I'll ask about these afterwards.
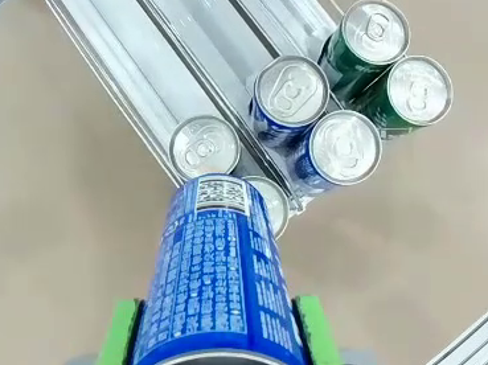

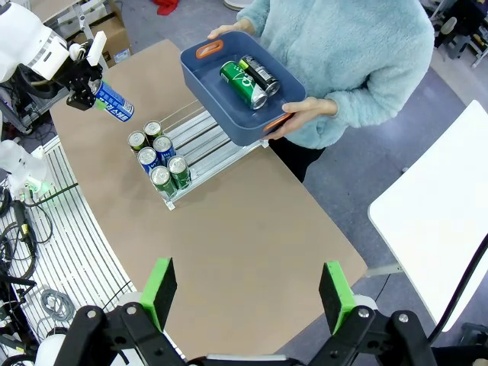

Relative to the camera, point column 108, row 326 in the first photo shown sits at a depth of 457 mm.
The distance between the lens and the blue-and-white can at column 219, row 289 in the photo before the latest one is 125 mm.
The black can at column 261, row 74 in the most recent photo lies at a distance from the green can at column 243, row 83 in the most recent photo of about 53 mm.
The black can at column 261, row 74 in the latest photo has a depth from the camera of 631 mm.
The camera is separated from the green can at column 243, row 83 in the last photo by 627 mm.
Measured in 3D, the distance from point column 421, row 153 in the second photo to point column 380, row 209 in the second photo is 1615 mm.
